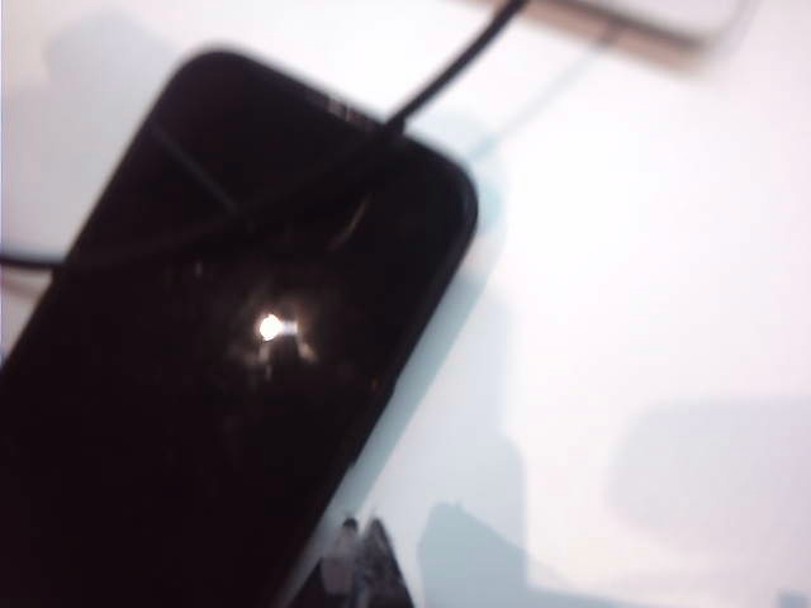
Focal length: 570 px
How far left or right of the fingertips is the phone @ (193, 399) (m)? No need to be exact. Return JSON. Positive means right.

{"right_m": -0.04}

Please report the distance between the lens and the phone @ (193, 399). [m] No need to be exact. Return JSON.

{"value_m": 0.13}

